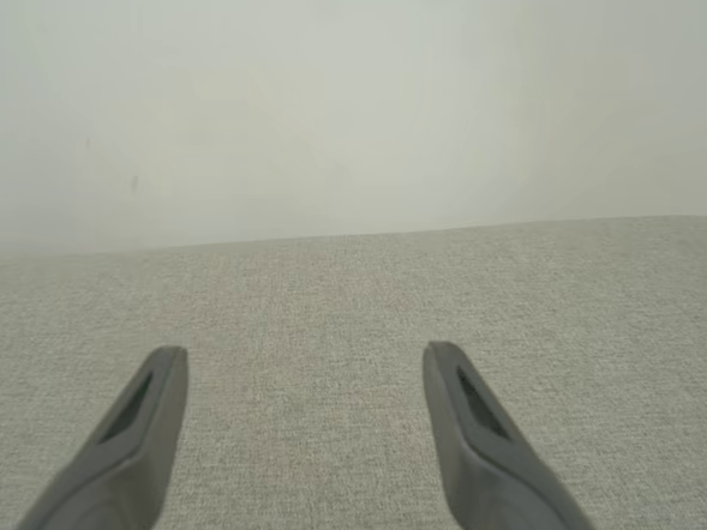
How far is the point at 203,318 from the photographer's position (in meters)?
0.28

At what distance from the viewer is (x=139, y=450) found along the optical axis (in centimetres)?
8.1

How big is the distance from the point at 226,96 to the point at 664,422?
418 mm

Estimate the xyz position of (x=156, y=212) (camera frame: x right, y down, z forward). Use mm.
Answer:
(-181, -48, 544)

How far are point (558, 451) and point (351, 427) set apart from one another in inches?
2.90

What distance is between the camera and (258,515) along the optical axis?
17.6cm

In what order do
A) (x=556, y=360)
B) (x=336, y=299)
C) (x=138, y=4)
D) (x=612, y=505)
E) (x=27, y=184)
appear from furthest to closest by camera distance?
(x=27, y=184), (x=138, y=4), (x=336, y=299), (x=556, y=360), (x=612, y=505)

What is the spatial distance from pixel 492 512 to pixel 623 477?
0.461 ft

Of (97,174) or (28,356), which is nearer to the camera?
(28,356)

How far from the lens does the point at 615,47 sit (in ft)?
1.69

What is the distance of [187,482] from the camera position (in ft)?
0.61

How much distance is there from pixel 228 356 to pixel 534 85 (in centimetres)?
39.0

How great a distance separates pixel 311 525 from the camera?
173mm

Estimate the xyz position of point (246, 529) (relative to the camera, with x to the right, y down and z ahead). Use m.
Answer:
(-0.033, 0.082, 0.172)

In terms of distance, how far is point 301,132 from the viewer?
20.70 inches

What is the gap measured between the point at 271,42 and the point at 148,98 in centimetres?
11.3

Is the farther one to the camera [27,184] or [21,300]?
[27,184]

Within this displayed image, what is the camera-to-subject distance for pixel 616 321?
27.9cm

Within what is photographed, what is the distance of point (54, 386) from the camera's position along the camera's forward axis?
0.23 m

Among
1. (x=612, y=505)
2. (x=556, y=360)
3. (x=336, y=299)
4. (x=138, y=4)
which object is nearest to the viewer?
(x=612, y=505)

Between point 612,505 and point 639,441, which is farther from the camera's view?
point 639,441

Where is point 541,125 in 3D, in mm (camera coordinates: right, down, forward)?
(163, -119, 537)

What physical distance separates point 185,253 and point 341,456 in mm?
219
